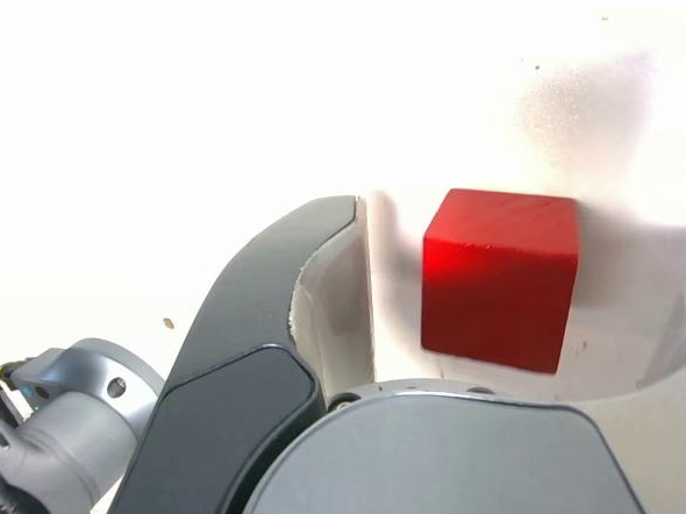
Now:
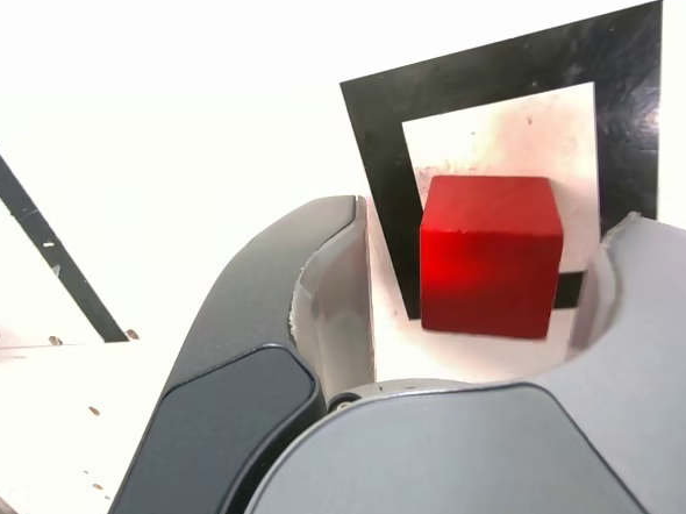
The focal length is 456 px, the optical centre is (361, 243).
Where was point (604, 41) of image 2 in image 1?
out of view
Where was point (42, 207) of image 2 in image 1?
hidden
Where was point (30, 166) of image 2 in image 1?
hidden
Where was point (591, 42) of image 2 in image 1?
out of view
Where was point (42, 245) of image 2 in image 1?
hidden
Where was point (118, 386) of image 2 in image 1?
out of view
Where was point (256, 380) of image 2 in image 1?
on the gripper
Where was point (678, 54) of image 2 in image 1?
out of view
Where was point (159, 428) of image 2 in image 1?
on the gripper
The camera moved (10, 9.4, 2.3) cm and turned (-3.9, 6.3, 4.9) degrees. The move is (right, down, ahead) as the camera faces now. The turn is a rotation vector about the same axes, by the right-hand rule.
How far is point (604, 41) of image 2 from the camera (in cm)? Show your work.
Match in image 1: out of view, so can't triangulate
Depth by eye ≈ 13.2 cm
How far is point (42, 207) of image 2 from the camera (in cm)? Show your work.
Match in image 1: hidden, so can't triangulate
Depth by eye ≈ 22.4 cm
